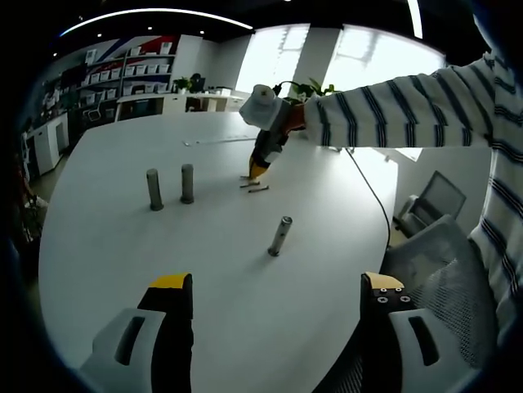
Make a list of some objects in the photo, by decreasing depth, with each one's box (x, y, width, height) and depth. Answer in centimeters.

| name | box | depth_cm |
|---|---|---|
| white storage bin | [157, 83, 11, 10] | 314.8 |
| white storage bin | [145, 84, 10, 9] | 290.1 |
| green potted plant | [173, 77, 19, 17] | 222.6 |
| metal cylinder | [181, 164, 13, 40] | 24.0 |
| metal cylinder | [146, 169, 17, 42] | 20.6 |
| metal cylinder | [268, 216, 25, 40] | 20.3 |

